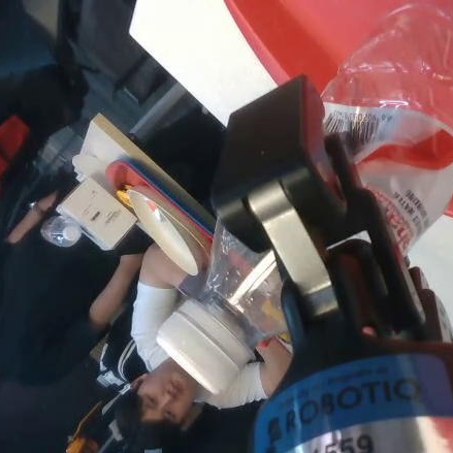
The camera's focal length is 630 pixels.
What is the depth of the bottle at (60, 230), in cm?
143.4
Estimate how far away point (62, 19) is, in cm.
186.2
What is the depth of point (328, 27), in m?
0.407
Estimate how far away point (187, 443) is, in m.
3.475
